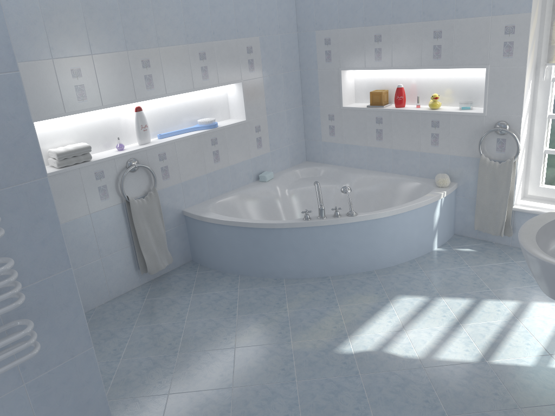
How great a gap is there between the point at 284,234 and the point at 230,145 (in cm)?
106

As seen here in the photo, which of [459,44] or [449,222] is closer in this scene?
[459,44]

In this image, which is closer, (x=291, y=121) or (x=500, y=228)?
(x=500, y=228)

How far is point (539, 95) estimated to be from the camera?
3391 millimetres

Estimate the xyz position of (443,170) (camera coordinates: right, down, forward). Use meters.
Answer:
(1.33, -0.30, 3.86)

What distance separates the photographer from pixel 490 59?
3.36 metres

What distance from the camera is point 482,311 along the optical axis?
2.93m

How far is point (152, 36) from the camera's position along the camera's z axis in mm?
3331

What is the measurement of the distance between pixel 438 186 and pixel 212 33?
6.93ft

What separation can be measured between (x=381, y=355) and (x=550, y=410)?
81 centimetres

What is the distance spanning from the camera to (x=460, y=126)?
3653 mm

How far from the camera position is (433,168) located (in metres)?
3.91

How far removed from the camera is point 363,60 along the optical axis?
13.2 ft

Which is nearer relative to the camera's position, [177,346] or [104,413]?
[104,413]

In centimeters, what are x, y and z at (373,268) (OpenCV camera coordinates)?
(70, 45, 352)

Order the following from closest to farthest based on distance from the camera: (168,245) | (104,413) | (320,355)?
(104,413) < (320,355) < (168,245)

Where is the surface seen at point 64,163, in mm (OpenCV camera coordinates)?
(-1354, -280, 3051)

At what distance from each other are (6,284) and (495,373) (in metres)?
2.23

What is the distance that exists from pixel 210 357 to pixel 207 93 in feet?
7.28

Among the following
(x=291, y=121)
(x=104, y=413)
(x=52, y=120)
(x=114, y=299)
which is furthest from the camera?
(x=291, y=121)

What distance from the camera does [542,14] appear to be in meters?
3.24

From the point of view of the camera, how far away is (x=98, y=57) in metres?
3.08

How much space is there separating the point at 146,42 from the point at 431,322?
103 inches
